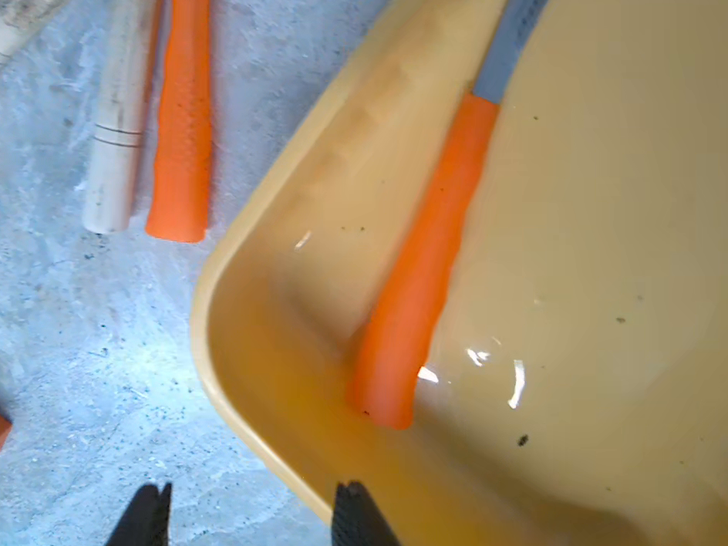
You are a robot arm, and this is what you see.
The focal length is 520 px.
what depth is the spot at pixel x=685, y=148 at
about 9.6 inches
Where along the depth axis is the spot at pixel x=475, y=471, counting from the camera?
about 11.2 inches
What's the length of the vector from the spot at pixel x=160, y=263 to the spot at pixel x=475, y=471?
about 7.3 inches
